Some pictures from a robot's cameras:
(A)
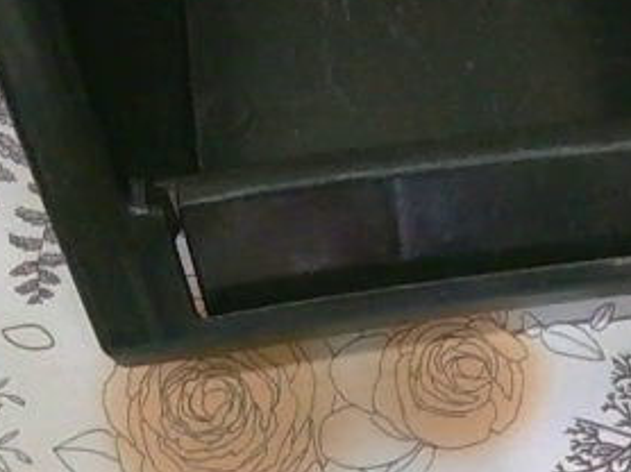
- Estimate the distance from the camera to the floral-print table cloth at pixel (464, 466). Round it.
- 0.15 meters
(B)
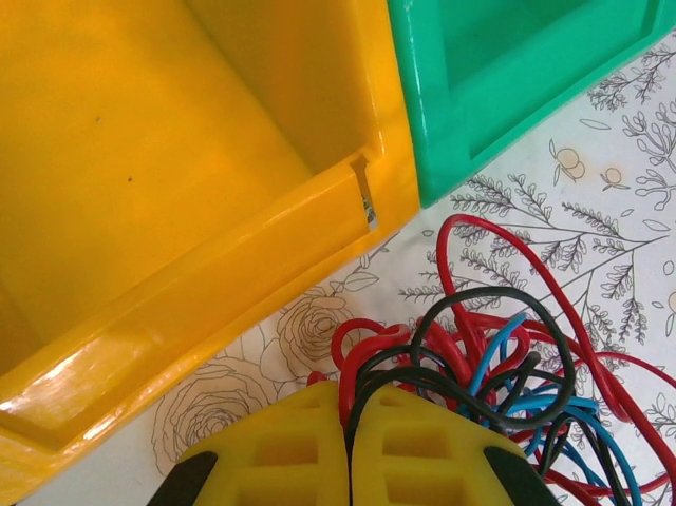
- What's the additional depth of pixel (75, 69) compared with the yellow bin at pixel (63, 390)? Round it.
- 0.06 meters
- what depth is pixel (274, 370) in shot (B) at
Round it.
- 0.13 meters
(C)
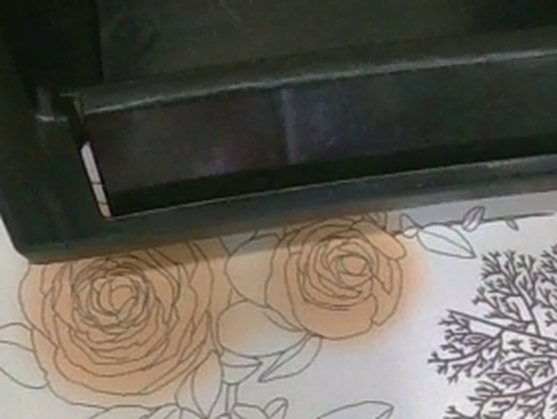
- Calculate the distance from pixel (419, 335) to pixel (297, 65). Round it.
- 0.06 meters
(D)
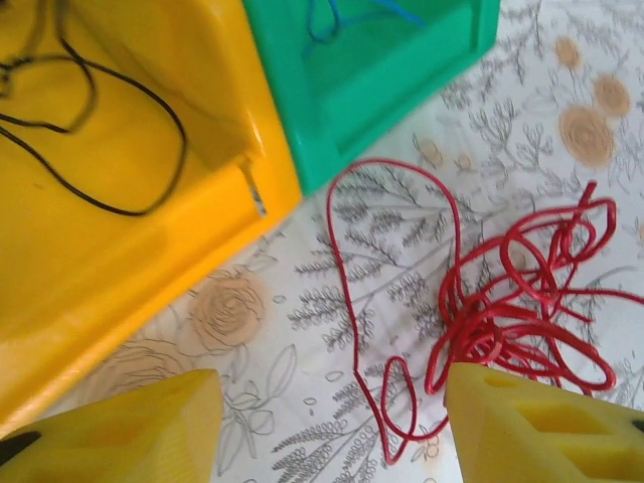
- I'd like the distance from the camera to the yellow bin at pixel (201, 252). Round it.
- 0.12 meters
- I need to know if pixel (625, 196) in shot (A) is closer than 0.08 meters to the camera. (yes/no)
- no
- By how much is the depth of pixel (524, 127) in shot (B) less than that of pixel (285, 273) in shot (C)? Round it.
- 0.03 meters
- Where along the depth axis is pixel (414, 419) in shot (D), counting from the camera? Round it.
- 0.16 meters
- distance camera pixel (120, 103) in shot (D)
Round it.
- 0.15 meters
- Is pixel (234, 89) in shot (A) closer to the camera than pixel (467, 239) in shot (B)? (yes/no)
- no
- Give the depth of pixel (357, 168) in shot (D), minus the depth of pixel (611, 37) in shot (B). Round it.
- 0.04 meters
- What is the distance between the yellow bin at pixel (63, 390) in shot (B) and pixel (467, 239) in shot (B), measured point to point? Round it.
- 0.13 meters
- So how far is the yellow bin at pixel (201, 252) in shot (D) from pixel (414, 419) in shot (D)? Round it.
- 0.11 meters
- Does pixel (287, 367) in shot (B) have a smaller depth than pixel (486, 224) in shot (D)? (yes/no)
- yes
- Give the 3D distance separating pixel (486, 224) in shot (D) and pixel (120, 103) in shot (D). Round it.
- 0.17 meters
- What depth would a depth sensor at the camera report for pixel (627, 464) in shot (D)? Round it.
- 0.06 meters
